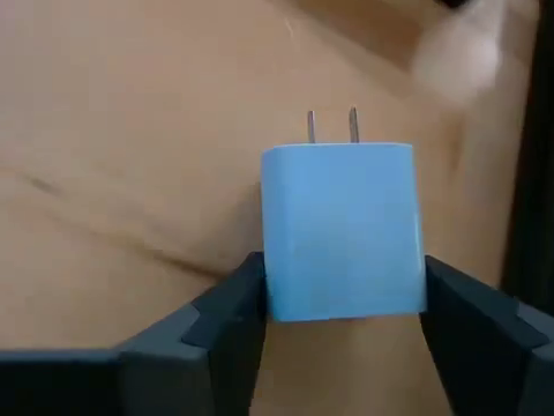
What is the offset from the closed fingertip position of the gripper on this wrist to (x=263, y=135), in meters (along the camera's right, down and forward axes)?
(-0.024, -0.041, 0.007)

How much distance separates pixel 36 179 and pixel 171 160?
0.032m

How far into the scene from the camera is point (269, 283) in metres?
0.088

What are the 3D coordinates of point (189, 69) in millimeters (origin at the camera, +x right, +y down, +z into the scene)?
(-25, -40, 111)

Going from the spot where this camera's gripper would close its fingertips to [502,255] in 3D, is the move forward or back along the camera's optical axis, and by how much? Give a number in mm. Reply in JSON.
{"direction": "forward", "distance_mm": 28}

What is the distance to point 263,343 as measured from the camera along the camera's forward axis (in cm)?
9.7

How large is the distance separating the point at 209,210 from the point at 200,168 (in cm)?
1.2

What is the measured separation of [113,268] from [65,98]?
0.045 metres

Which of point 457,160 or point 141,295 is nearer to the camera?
point 141,295

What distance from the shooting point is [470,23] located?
151 mm

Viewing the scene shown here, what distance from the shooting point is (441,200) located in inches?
5.16

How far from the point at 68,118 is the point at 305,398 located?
3.88 inches

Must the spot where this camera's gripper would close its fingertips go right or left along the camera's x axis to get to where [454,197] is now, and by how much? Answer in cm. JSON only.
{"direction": "right", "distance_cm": 4.5}

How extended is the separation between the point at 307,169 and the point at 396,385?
0.251ft

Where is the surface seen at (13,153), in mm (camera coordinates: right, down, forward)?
(-63, -13, 95)

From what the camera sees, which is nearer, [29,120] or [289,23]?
[29,120]

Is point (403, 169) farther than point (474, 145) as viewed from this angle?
No

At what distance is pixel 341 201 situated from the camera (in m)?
0.086

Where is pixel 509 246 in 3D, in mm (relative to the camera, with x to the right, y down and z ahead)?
(92, 15, 139)

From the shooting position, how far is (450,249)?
129 mm

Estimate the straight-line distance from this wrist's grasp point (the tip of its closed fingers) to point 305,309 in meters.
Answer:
0.029

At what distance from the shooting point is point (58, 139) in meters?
0.099

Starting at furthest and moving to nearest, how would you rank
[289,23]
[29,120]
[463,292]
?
[289,23], [29,120], [463,292]

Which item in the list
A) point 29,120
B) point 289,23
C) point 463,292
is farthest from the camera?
point 289,23

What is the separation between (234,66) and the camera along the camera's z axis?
0.380 ft

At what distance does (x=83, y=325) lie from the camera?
0.307 ft
